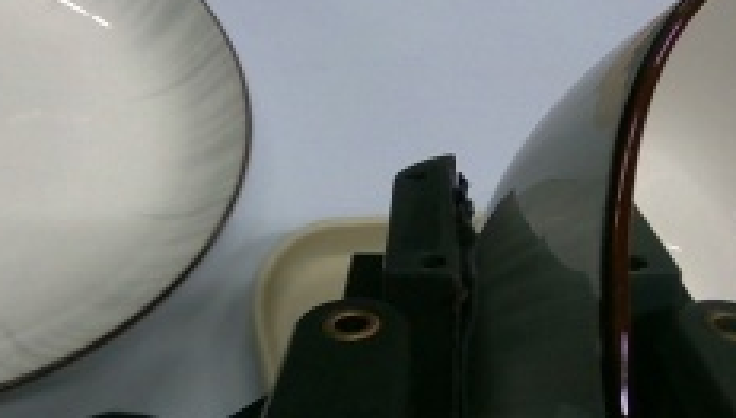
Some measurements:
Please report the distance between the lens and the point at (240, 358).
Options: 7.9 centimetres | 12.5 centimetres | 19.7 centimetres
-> 19.7 centimetres
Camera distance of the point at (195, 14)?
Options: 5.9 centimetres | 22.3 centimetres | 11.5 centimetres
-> 22.3 centimetres
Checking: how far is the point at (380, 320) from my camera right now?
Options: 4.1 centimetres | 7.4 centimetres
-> 7.4 centimetres
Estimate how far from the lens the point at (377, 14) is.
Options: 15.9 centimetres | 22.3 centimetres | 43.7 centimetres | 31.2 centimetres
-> 31.2 centimetres
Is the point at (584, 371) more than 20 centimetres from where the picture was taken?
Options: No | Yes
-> No
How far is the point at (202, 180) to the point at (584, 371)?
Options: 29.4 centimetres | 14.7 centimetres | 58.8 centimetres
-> 14.7 centimetres
